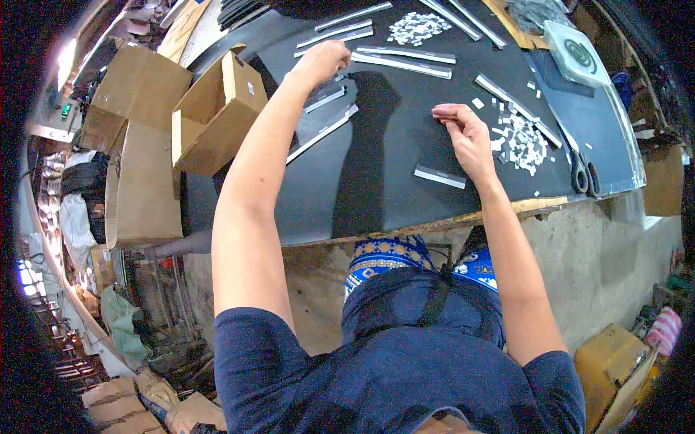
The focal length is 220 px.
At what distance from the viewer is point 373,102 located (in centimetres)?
37.0

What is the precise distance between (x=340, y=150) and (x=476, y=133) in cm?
23.2

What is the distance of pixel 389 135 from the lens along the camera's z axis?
0.36 metres

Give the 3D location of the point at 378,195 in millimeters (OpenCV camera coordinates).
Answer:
(30, -31, 366)

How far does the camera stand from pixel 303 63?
0.902 ft

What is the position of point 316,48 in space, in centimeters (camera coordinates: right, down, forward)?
(-7.2, -26.9, 28.1)

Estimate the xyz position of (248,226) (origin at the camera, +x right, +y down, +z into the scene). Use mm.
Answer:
(-119, 14, 215)

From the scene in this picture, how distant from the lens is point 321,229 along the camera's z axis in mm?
387

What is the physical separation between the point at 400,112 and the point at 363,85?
0.10 m

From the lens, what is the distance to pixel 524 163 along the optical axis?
0.962 ft

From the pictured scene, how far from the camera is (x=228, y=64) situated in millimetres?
335

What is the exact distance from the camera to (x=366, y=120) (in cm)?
37.3

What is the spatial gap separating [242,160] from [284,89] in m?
0.12

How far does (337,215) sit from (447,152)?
0.21m

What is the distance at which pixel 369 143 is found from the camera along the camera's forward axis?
37.1cm

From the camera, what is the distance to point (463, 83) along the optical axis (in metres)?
0.32
